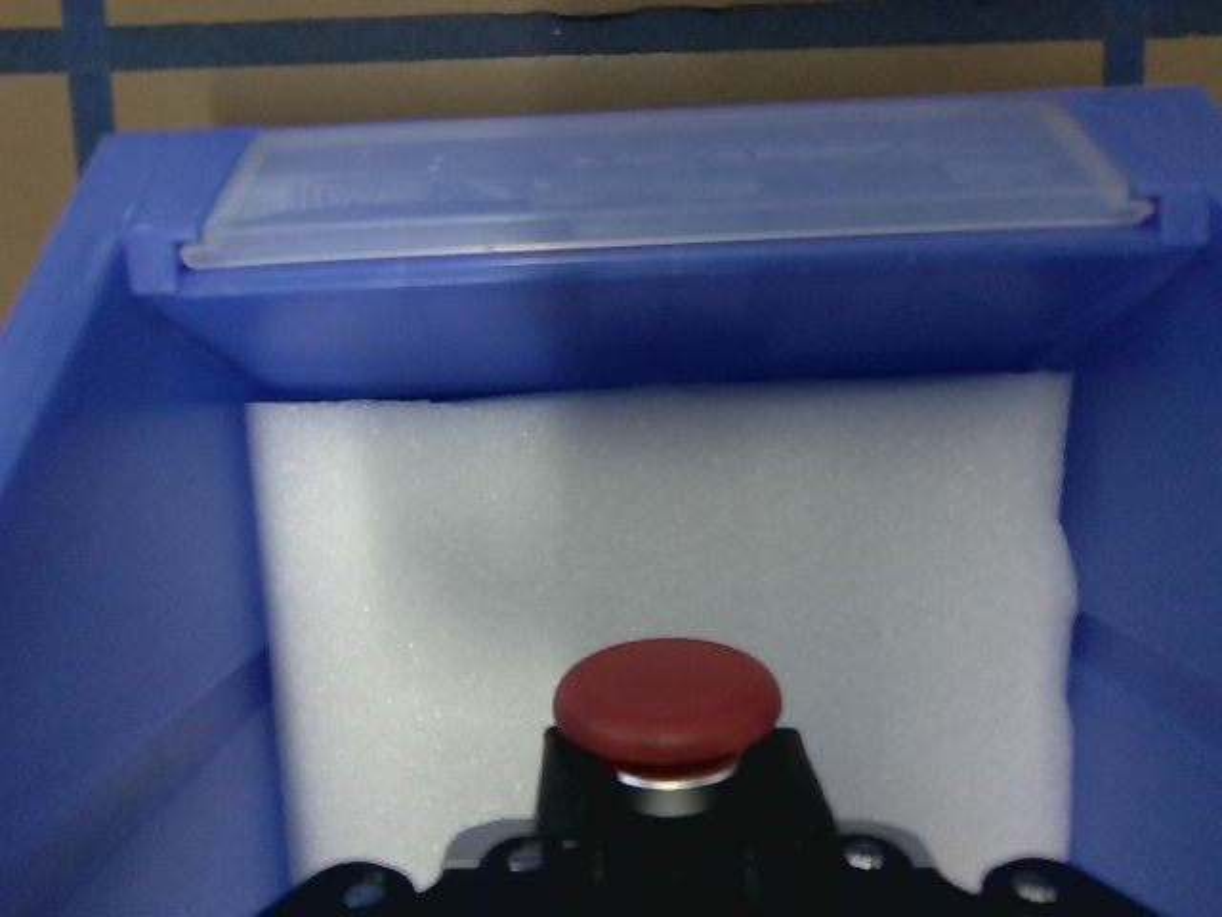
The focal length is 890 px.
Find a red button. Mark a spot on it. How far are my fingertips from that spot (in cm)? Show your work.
Where the fingertips would meet: pixel (684, 779), depth ≈ 16.0 cm
Red button: pixel (673, 707), depth ≈ 13.5 cm
Forward = object depth − fingertip depth = 13.5 − 16.0 = -2.5 cm
Right of the fingertips ≈ -0.4 cm
Down from the fingertips ≈ -2.0 cm
Distance = √(forward² + right² + down²) = √((-2.5)² + (-0.4)² + (-2.0)²) = 3.2 cm
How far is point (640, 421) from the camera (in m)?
0.18
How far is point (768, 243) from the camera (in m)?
0.15
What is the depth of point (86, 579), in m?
0.13
